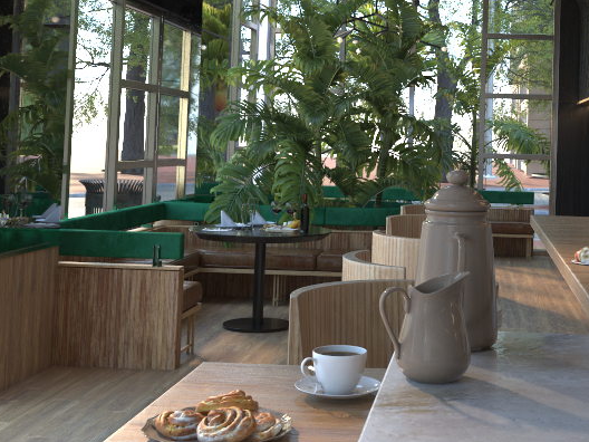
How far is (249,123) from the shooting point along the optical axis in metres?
9.53

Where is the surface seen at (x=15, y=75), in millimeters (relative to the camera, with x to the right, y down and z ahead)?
(-1574, -840, 5868)

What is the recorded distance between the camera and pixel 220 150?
34.0 ft

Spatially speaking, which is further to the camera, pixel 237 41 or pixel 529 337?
pixel 237 41

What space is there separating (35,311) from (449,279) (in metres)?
5.51

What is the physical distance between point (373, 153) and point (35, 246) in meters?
3.89

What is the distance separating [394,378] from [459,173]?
1.00ft

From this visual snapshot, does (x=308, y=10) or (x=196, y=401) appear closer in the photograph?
(x=196, y=401)

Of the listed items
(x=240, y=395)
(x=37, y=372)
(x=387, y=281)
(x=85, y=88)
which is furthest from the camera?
(x=85, y=88)

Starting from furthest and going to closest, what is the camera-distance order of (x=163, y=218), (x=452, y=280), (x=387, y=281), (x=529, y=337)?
(x=163, y=218) → (x=387, y=281) → (x=529, y=337) → (x=452, y=280)

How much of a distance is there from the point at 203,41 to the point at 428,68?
4.59 meters

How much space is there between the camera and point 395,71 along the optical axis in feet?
31.5

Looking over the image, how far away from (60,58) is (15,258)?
1.29 metres

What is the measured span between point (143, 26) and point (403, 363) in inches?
331

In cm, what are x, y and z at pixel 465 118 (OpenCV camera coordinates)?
(230, -136, 1320)

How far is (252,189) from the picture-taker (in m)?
9.38

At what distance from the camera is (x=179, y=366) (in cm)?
664

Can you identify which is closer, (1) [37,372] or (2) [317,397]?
(2) [317,397]

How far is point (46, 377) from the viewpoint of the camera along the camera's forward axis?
6.36m

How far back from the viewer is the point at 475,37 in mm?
13088

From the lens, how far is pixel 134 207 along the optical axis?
879cm

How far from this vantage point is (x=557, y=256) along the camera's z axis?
12.6ft

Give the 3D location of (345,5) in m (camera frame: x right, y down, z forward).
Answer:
(0.52, -2.28, 10.35)
